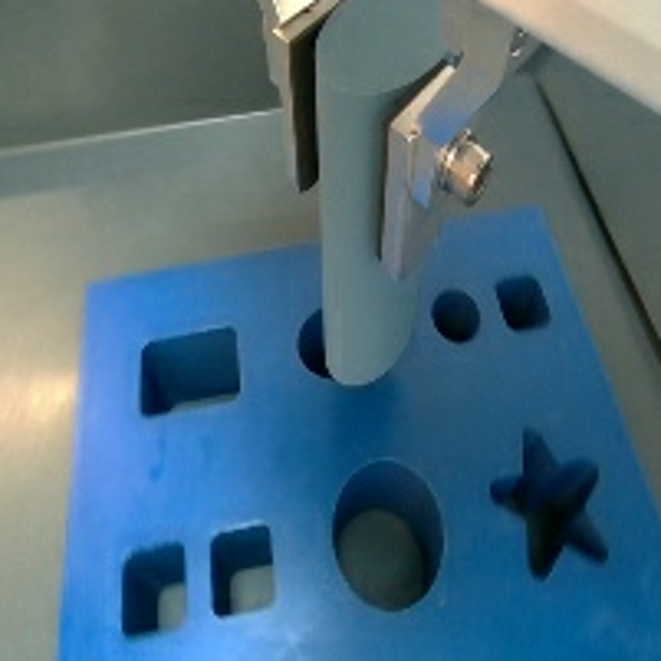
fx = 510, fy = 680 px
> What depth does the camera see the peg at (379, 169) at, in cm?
about 13.1 cm
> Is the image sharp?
No, it looks somewhat soft and low in resolution.
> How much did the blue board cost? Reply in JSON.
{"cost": null, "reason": "The price can't be told from the photo."}
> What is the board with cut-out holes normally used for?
It is used for fitting pieces into holes of matching shape.
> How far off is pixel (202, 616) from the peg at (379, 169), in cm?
about 13.5 cm
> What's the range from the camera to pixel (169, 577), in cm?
about 21.8 cm
